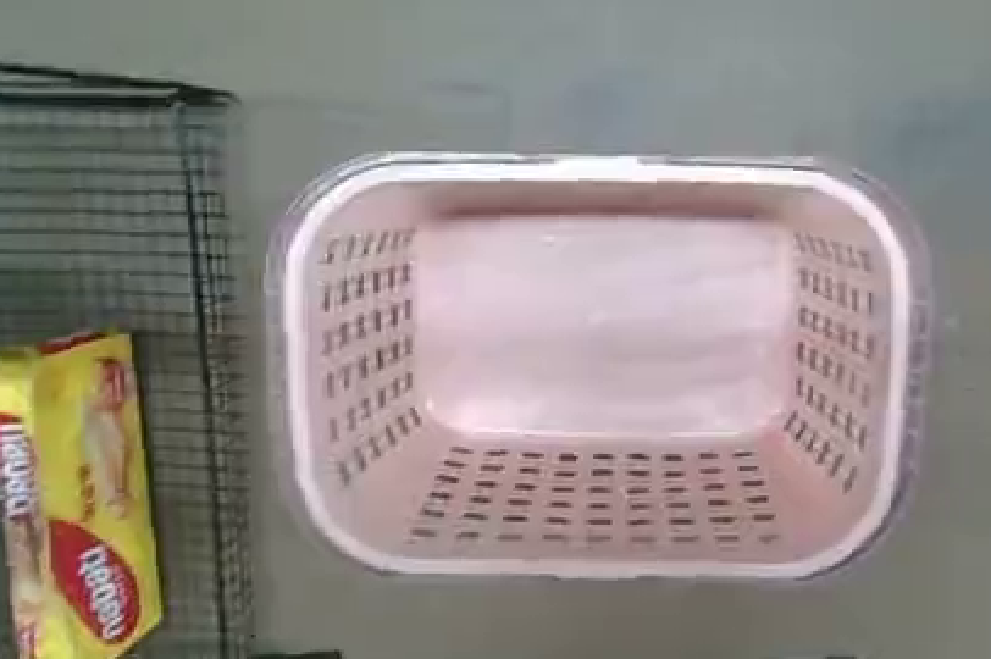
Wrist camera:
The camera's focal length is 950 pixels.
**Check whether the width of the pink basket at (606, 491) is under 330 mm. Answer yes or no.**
Yes.

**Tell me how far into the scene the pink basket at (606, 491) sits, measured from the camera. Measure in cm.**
54.8 cm.

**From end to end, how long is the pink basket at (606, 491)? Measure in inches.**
11.4 in.

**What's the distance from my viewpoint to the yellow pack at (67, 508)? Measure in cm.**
54.6 cm.

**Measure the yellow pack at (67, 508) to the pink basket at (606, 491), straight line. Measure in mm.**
314 mm.

